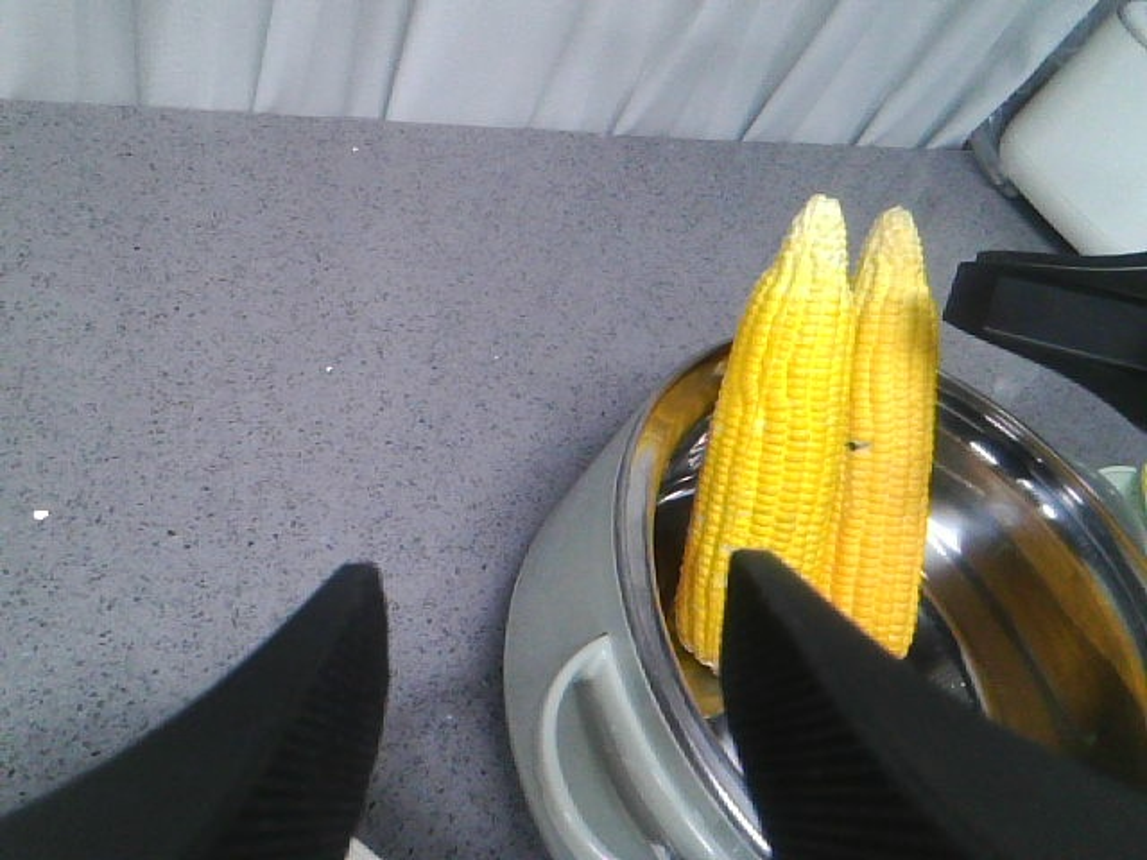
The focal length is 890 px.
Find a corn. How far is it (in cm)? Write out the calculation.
Pixel: (771, 479)
Edge pixels: (711, 422), (845, 446)
Apparent size = sqrt((845 - 711)^2 + (446 - 422)^2) = 136 px
Physical size: about 4.9 cm
Distance = focal length * physical size / apparent size = 890 * 4.9 / 136 = 32.1 cm
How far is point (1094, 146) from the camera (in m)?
0.741
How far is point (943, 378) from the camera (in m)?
0.389
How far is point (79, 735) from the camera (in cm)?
31.4
